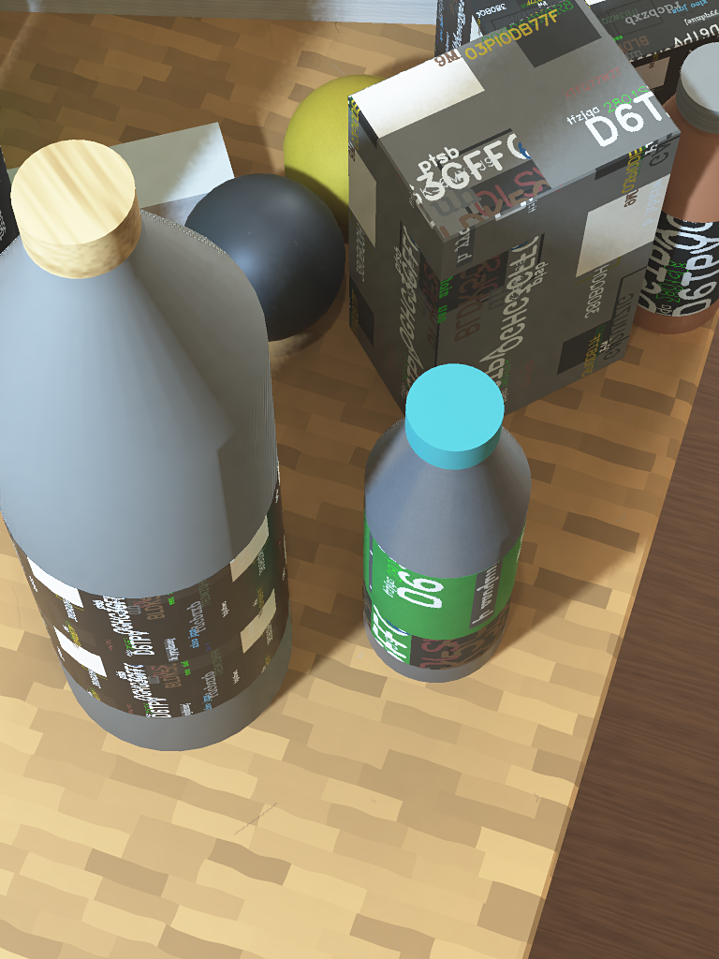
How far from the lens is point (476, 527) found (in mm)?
642

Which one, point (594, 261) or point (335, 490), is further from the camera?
point (335, 490)

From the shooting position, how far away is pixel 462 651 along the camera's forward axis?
0.73 metres

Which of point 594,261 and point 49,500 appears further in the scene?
point 594,261

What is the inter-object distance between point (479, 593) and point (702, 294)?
18.6 cm

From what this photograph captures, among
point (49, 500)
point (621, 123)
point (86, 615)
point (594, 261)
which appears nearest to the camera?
point (49, 500)

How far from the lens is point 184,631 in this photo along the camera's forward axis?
641 millimetres

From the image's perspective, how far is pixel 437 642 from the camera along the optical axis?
721 mm

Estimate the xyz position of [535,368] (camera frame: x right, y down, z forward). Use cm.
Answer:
(6.9, -4.3, 78.3)

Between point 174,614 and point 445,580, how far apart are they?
9.6 cm

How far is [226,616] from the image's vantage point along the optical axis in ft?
2.12

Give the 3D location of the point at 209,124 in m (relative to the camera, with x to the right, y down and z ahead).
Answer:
(-0.062, -0.147, 0.833)

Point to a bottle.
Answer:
(443, 527)

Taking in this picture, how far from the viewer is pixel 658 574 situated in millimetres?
1695

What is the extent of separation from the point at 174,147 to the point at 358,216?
0.12 m

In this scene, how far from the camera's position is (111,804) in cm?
74.0

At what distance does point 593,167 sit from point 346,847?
260 mm

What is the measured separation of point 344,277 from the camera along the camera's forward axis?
2.740ft
